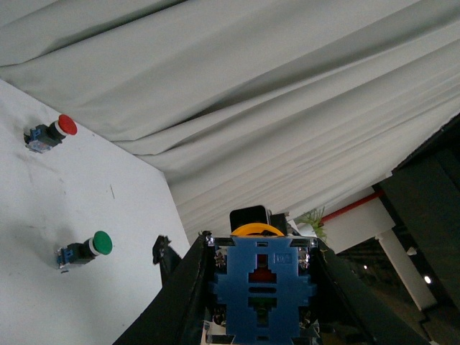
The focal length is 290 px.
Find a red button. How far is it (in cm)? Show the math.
Position in the image: (51, 133)
Endpoints: (26, 145), (74, 123)
Size in pixels = √((74 - 26)² + (145 - 123)²) = 53 px
Actual size ≈ 8.4 cm
Depth = focal length × actual size / size in pixels = 290 × 8.4 / 53 = 46.0 cm
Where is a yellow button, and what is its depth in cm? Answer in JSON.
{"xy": [260, 287], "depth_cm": 8.4}
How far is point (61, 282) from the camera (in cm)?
41.7
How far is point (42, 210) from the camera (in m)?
0.443
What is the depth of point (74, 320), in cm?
40.8
